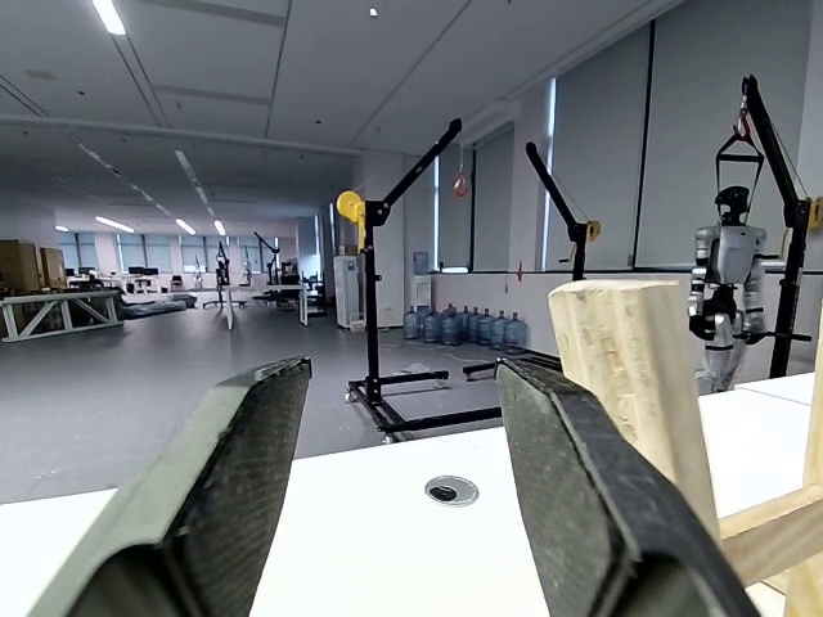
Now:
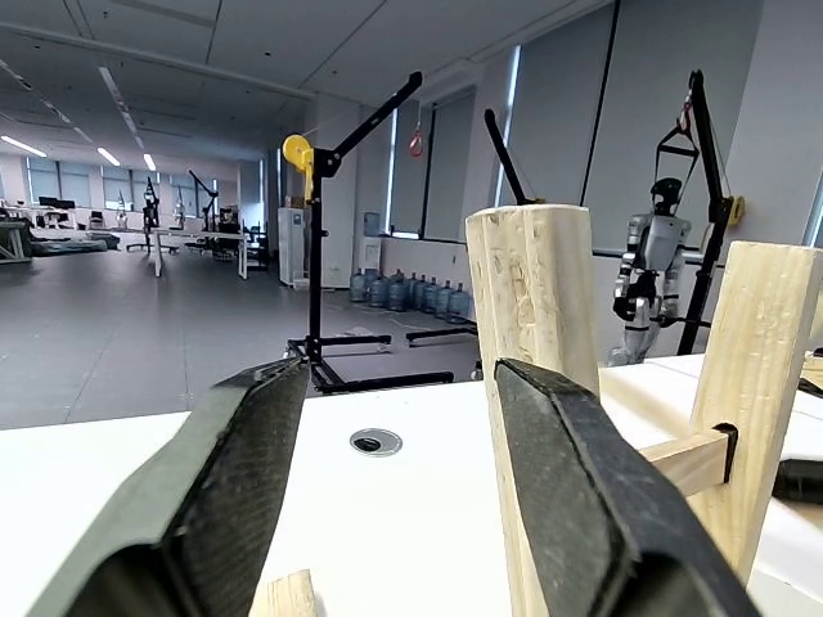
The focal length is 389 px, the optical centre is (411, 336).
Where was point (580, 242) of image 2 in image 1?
[674, 315]
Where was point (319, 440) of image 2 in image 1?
[395, 490]
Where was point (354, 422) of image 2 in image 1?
[427, 469]
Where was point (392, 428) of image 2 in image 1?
[467, 476]
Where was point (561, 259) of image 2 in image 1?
[656, 333]
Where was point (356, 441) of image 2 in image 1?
[432, 490]
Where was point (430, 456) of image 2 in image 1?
[508, 506]
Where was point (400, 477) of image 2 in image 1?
[480, 529]
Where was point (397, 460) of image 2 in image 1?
[475, 510]
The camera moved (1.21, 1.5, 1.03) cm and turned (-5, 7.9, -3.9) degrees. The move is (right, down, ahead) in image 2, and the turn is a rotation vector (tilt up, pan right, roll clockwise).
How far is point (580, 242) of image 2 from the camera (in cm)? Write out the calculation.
Match in image 1: (674, 315)
Lens distortion: small
With the camera's turn undone = (674, 315) rotated by (5, -7.9, 3.9) degrees = (605, 299)
Shift in y = 299 - 242 = 57 px
Pixels from centre = 299 - 336 = -37 px
Depth = (focal length · move down - pixels from centre · move ahead) / shift = (389 · 1.5 - (-37) · 1.03) / 57 = (583.5 - (-38.11)) / 57 = 621.61 / 57 = 10.9 cm
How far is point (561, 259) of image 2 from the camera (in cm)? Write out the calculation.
Match in image 1: (656, 333)
Lens distortion: small
With the camera's turn undone = (656, 333) rotated by (5, -7.9, 3.9) degrees = (588, 314)
Shift in y = 314 - 259 = 55 px
Pixels from centre = 314 - 336 = -22 px
Depth = (focal length · move down - pixels from centre · move ahead) / shift = (389 · 1.5 - (-22) · 1.03) / 55 = (583.5 - (-22.66)) / 55 = 606.16 / 55 = 11.0 cm
